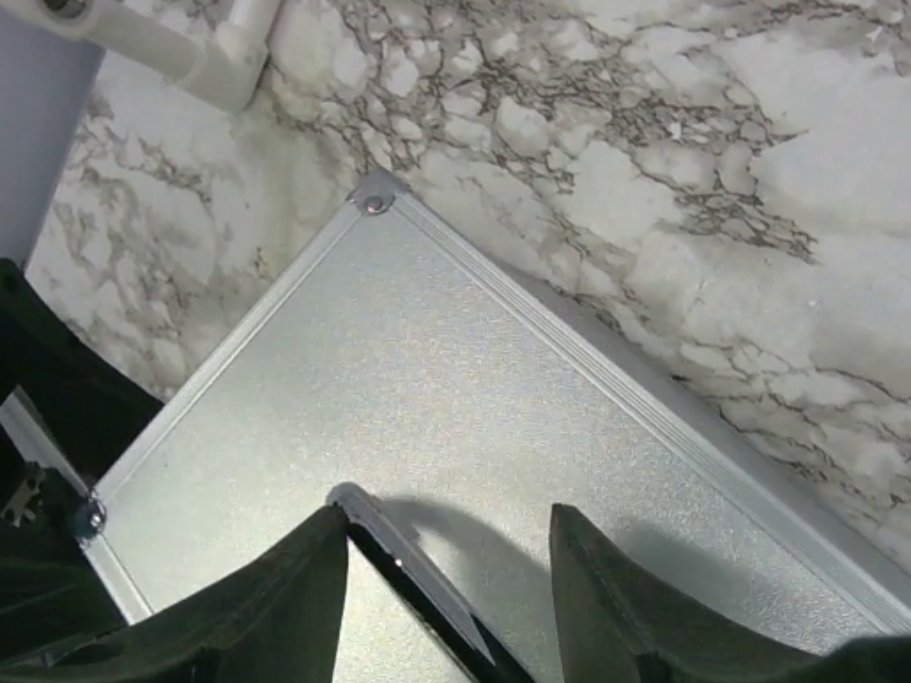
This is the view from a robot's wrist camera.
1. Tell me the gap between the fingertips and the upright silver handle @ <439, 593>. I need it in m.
0.026
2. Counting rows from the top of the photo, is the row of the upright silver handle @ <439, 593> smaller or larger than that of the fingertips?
larger
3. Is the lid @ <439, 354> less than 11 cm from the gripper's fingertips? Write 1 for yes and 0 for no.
1
